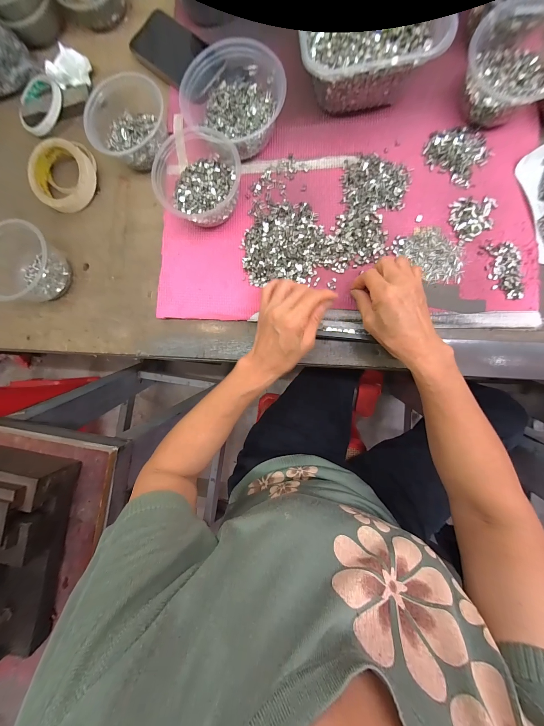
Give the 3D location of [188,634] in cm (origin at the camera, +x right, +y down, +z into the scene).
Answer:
(-5.7, 18.3, 17.1)

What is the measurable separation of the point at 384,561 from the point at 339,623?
76 millimetres

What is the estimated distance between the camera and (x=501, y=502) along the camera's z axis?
26.4 centimetres

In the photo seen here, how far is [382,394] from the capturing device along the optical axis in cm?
99.8

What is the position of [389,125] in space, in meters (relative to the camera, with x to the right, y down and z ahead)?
(0.168, -0.339, 0.364)

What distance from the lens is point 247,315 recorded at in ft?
1.230

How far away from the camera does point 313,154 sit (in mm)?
375

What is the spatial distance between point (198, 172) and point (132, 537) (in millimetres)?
448

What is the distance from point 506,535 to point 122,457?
1.805ft

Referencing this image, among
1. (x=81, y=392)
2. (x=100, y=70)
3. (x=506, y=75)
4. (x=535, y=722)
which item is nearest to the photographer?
(x=535, y=722)

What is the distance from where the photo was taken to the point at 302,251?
0.360 meters

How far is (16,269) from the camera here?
1.302ft

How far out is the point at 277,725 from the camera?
136 mm

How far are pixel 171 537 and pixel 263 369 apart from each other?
19.2 cm

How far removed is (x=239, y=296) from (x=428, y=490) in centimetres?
47.9

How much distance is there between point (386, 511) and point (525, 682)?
221mm

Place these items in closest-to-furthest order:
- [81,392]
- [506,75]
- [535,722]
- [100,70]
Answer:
[535,722] → [506,75] → [100,70] → [81,392]

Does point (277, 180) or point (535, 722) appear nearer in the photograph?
point (535, 722)

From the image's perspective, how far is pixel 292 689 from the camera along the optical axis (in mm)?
150

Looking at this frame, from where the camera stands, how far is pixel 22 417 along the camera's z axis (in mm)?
537

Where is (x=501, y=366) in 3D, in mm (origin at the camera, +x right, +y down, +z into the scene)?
(307, 5, 340)

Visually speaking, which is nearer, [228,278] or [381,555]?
[381,555]

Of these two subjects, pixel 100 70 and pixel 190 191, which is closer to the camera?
pixel 190 191
